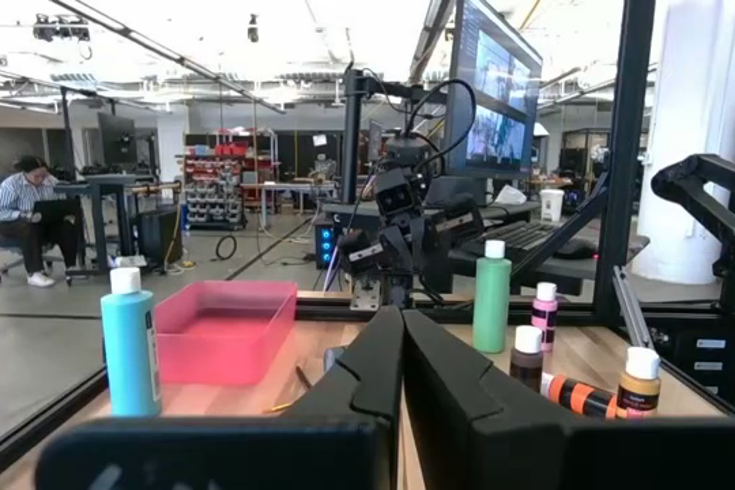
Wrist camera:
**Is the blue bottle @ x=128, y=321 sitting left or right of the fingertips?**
That's left.

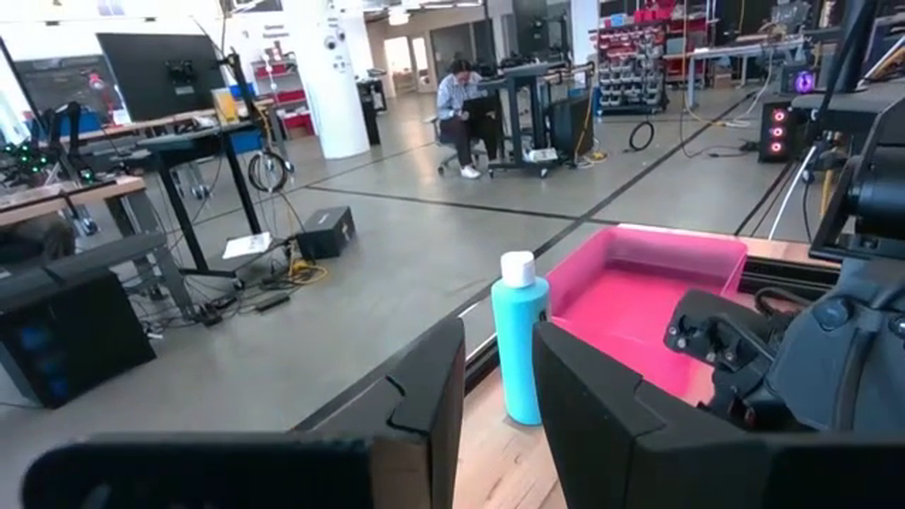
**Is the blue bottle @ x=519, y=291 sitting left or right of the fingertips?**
That's right.

